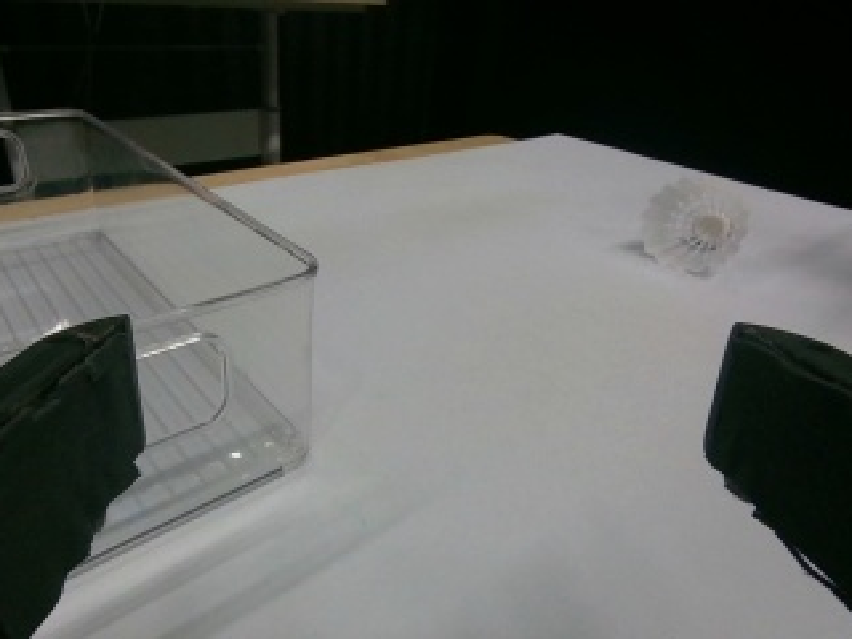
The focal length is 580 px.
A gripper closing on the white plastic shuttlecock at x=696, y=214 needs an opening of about 0.06 metres.
